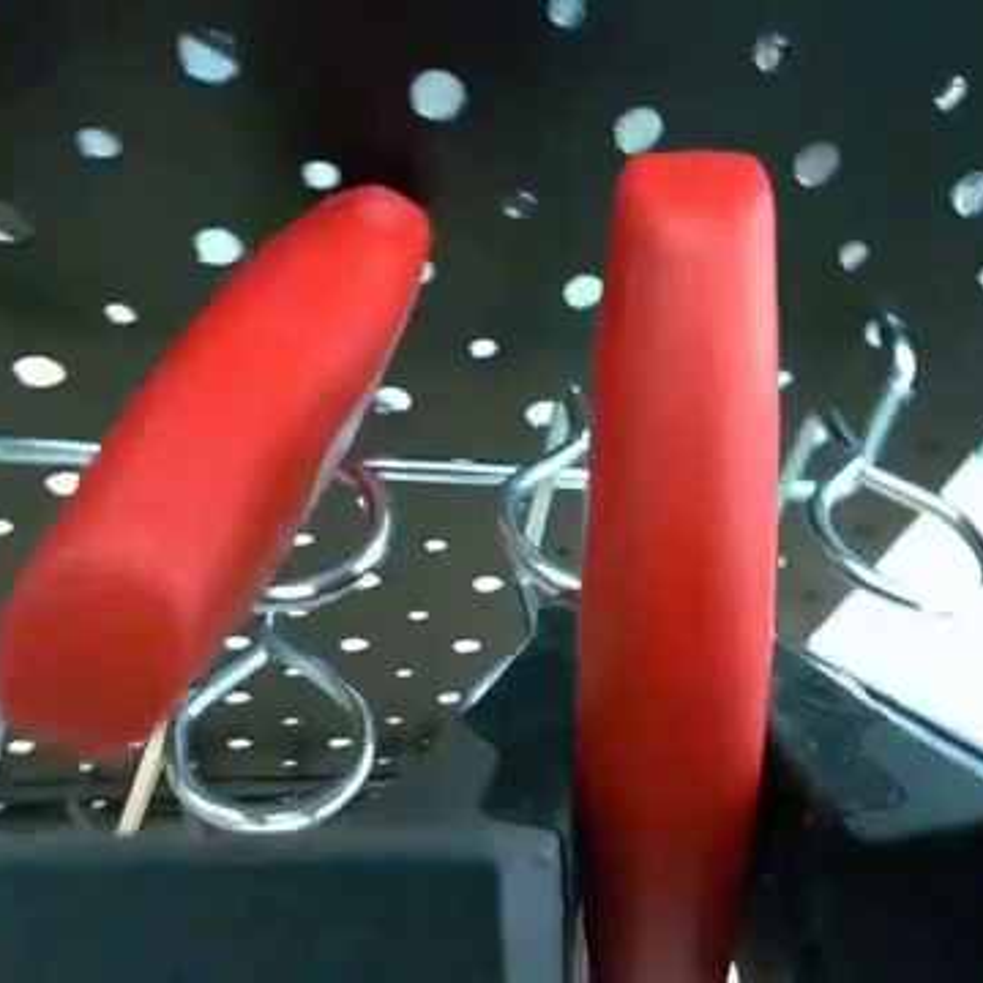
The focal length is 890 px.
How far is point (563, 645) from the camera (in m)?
0.092
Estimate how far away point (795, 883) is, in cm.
6.7
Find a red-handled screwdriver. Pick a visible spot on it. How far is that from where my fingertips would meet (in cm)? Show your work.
Where the fingertips would meet: pixel (639, 645), depth ≈ 10.9 cm
Red-handled screwdriver: pixel (681, 492), depth ≈ 6.3 cm
Ahead = object depth - fingertip depth = 6.3 - 10.9 = -4.6 cm
Right of the fingertips ≈ -0.1 cm
Down from the fingertips ≈ -1.9 cm
Straight-line distance = √(ahead² + right² + down²) = √((-4.6)² + (-0.1)² + (-1.9)²) = 5.0 cm
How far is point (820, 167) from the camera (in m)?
0.144
